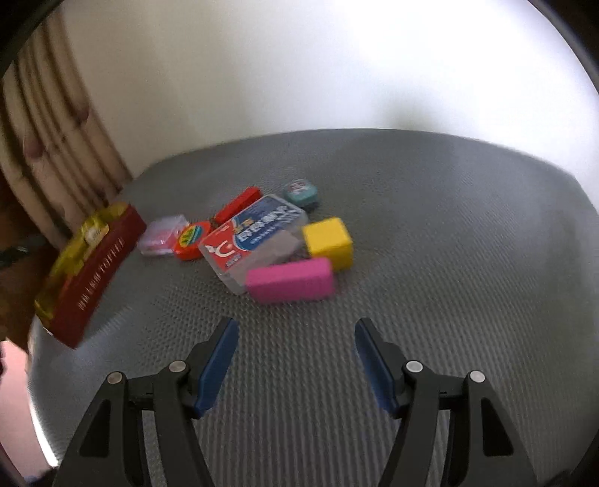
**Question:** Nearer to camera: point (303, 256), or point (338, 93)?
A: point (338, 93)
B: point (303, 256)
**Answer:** B

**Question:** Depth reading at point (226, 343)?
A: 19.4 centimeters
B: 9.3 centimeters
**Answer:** B

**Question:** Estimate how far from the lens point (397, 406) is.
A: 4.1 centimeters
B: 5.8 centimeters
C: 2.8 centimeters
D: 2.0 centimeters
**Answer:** B

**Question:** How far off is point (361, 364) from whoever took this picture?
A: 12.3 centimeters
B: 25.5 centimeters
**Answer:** A

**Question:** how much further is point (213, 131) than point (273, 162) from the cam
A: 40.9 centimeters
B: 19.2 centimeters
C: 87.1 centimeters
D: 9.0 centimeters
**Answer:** B

